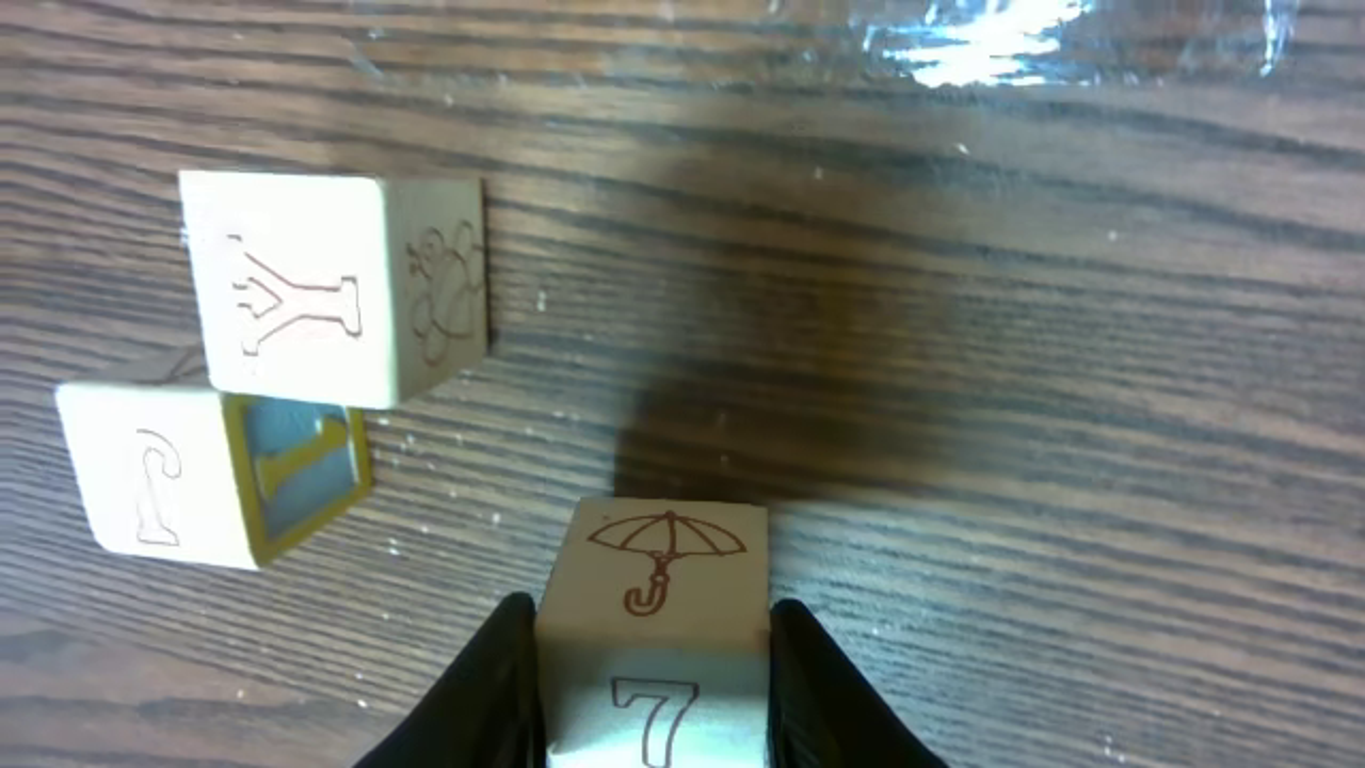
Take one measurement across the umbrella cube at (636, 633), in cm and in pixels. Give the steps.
Real span ≈ 2.7 cm
Opposite edges: (536, 633), (766, 633)
Apparent span = 766 − 536 = 230 px
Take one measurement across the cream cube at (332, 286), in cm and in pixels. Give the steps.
Real span ≈ 3.0 cm
Opposite edges: (329, 401), (336, 177)
Apparent span = √((336 − 329)² + (401 − 177)²) = 224 px
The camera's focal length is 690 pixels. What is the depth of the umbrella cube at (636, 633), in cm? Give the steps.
Depth = focal length × real span ÷ apparent span = 690 × 2.7 ÷ 230 = 8.1 cm
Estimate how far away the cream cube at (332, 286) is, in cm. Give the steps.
Depth = focal length × real span ÷ apparent span = 690 × 3.0 ÷ 224 = 9.2 cm
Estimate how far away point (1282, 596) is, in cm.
10.3
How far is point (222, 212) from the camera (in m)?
0.090
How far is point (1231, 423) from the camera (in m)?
0.098
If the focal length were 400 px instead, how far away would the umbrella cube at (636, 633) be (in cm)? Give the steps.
Depth = focal length × real span ÷ apparent span = 400 × 2.7 ÷ 230 = 4.7 cm
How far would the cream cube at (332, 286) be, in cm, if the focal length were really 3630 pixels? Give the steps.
Depth = focal length × real span ÷ apparent span = 3630 × 3.0 ÷ 224 = 48.6 cm
